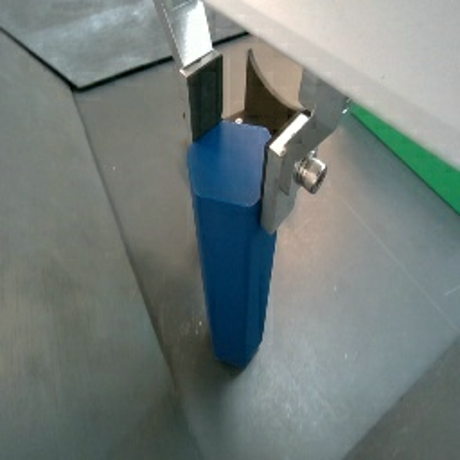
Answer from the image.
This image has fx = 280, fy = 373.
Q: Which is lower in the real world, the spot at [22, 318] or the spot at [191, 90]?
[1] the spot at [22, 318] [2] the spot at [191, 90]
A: [1]
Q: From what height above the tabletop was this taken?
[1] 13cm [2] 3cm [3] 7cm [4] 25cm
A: [4]
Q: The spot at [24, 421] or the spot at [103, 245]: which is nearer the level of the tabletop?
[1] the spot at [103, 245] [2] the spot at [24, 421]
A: [1]
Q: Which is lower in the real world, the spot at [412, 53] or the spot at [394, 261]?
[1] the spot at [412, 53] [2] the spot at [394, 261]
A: [2]
